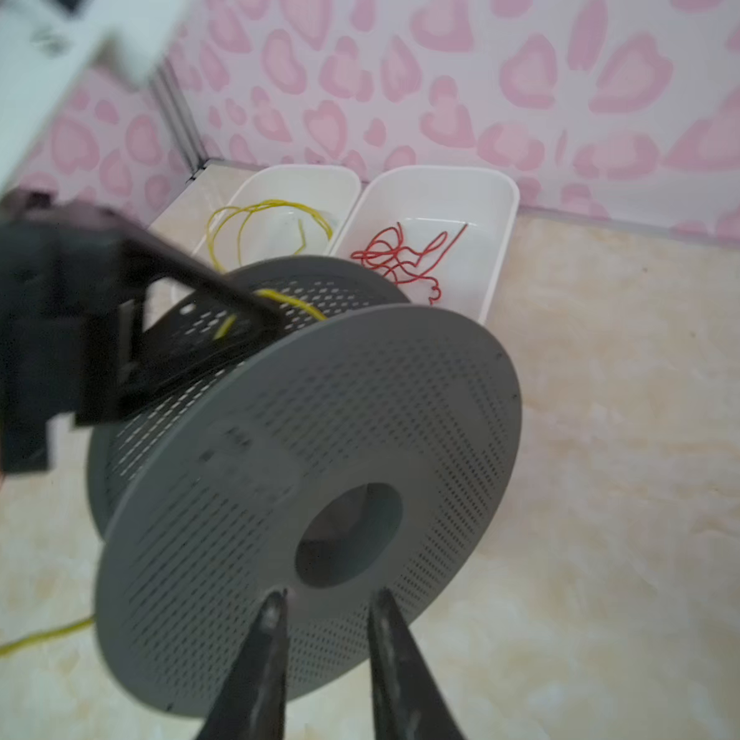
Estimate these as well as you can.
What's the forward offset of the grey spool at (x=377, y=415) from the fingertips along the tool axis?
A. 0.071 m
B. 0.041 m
A. 0.071 m

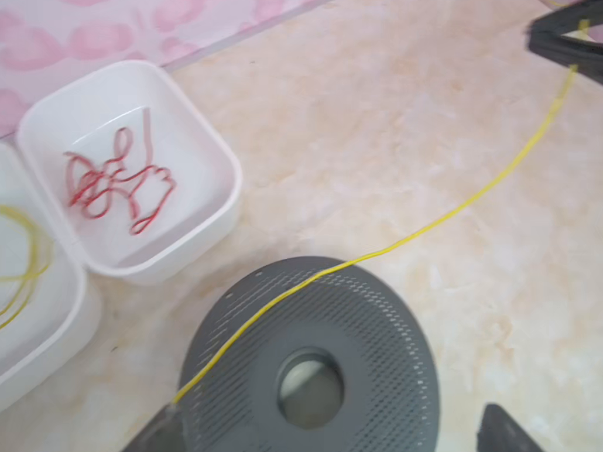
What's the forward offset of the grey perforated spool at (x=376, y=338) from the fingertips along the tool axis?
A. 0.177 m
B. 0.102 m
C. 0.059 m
A. 0.177 m

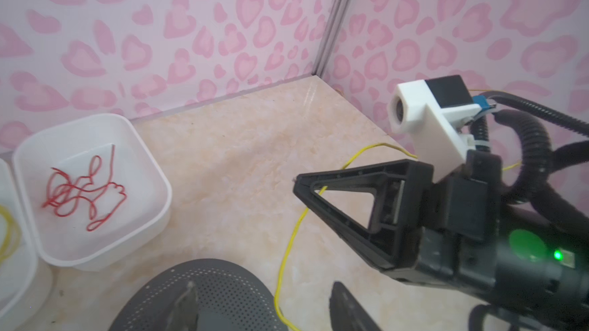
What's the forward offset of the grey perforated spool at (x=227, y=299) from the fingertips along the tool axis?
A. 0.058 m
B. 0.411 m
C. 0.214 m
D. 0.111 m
D. 0.111 m

